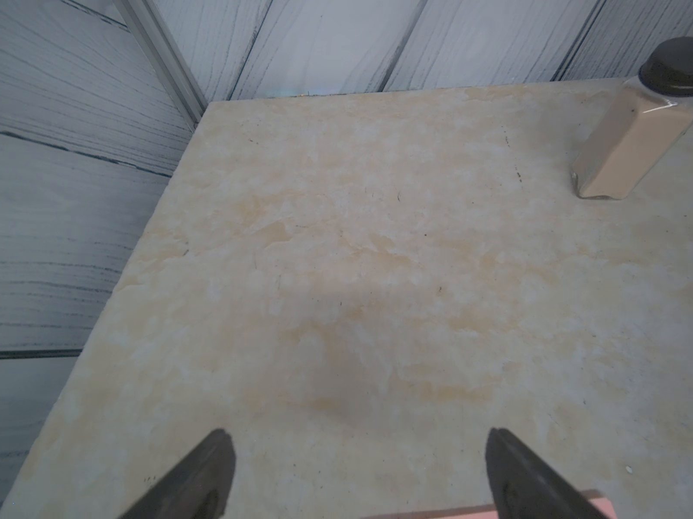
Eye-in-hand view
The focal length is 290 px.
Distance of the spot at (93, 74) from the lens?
0.326 m
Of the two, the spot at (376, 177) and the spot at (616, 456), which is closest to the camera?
The spot at (616, 456)
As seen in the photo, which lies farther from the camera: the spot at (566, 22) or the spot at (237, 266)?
The spot at (566, 22)
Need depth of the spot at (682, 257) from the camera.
0.232 m
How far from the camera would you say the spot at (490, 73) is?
0.376 m
